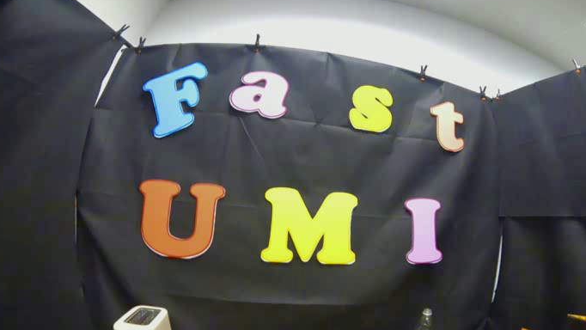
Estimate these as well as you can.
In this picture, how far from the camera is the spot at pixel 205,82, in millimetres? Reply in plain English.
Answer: The range from the camera to the spot at pixel 205,82 is 1012 mm.
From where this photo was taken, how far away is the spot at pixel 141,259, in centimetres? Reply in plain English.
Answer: From the viewpoint of this photo, the spot at pixel 141,259 is 77.3 cm away.
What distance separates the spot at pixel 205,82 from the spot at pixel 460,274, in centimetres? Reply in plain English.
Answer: Straight-line distance, the spot at pixel 205,82 to the spot at pixel 460,274: 132.7 cm.
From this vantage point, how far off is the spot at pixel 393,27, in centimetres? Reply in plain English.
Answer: In camera coordinates, the spot at pixel 393,27 has a depth of 124.2 cm.
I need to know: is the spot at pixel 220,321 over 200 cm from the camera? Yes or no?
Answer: no
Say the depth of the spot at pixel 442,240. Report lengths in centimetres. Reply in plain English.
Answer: In this image, the depth of the spot at pixel 442,240 is roughly 89.5 cm.
